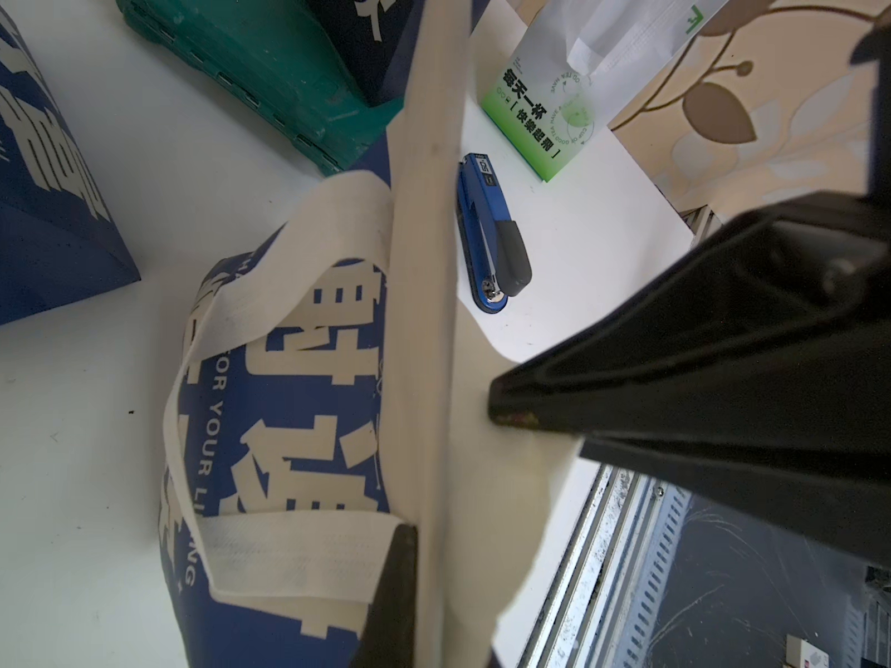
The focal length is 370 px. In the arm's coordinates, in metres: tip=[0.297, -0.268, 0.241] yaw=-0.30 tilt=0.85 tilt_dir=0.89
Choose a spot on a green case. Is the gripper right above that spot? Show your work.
Green case: at (263, 68)
Where the gripper would land: (314, 485)
Error right in the image ~ -0.072 m
Error up in the image ~ 0.291 m
Image right, in the arm's axes = (cos(yaw), sin(yaw)) = (cos(-0.30), sin(-0.30)) = (0.955, -0.296)
Image up, in the arm's axes = (-sin(yaw), cos(yaw)) = (0.296, 0.955)
Move = error right * image right + error up * image up = -0.072 * (0.955, -0.296) + 0.291 * (0.296, 0.955) = (0.017, 0.299) m
Goal = tip + move = (0.297, -0.268) + (0.017, 0.299) = (0.314, 0.031) m
Distance to move = sqrt(0.017**2 + 0.299**2) = 0.299 m
Lined up (within 0.02 m)? 0.299 >= 0.02, so no
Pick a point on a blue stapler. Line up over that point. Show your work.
Blue stapler: at (491, 231)
Where the gripper would land: (314, 485)
Error right in the image ~ 0.140 m
Error up in the image ~ 0.214 m
Image right, in the arm's axes = (cos(yaw), sin(yaw)) = (cos(-0.30), sin(-0.30)) = (0.955, -0.296)
Image up, in the arm's axes = (-sin(yaw), cos(yaw)) = (0.296, 0.955)
Move = error right * image right + error up * image up = 0.140 * (0.955, -0.296) + 0.214 * (0.296, 0.955) = (0.197, 0.163) m
Goal = tip + move = (0.297, -0.268) + (0.197, 0.163) = (0.494, -0.105) m
Distance to move = sqrt(0.197**2 + 0.163**2) = 0.256 m
Lined up before moving (within 0.02 m)? 0.256 >= 0.02, so no
